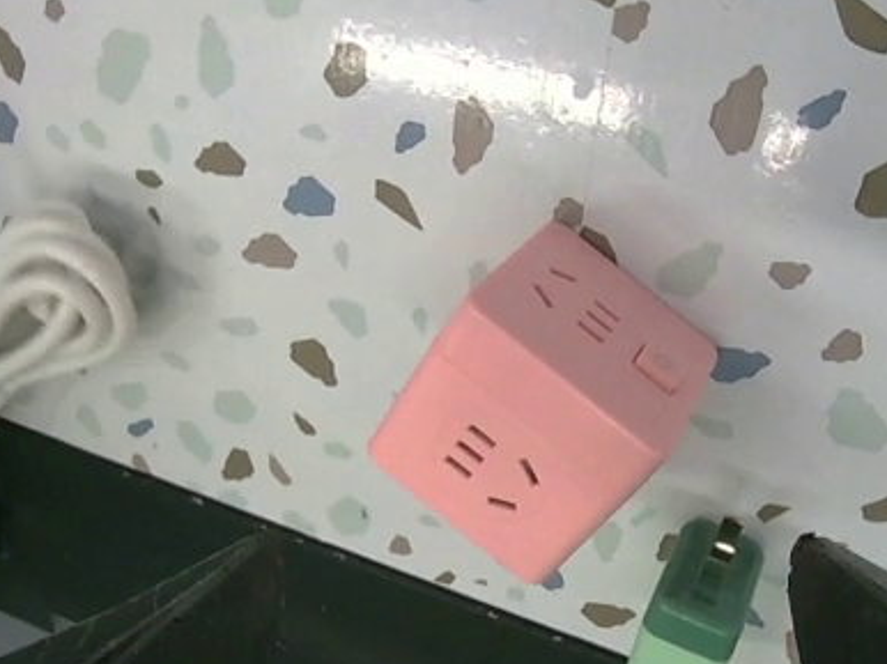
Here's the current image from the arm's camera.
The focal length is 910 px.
To guard the pink socket cube at (557, 389) against a sideways collision with the green plug, on which side of the pink socket cube at (557, 389) should a bumper go, left or right?
right
To find the green plug in a copy of this photo rotated 180 degrees, should you look on the left or right?
left
Viewing this photo on a small screen that starts at the top and scrolls down, which of the pink socket cube at (557, 389) or the green plug comes into view last?
the green plug
